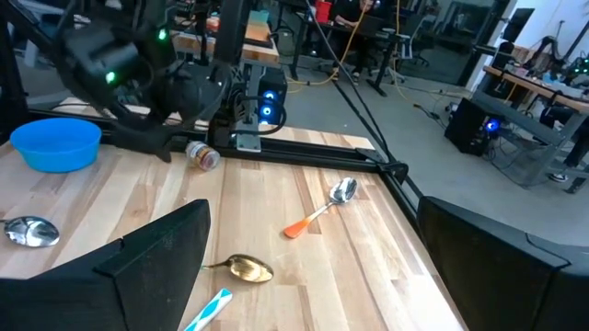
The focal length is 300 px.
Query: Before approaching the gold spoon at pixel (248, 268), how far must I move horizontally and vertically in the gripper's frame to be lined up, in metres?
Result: The gripper should go 0.069 m to the left and 0.210 m down.
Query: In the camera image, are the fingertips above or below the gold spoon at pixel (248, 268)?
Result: In the camera image, the fingertips are above the gold spoon at pixel (248, 268).
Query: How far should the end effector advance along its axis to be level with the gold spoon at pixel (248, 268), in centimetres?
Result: That'd be 22.5 cm.
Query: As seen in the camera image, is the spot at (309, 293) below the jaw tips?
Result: Yes.
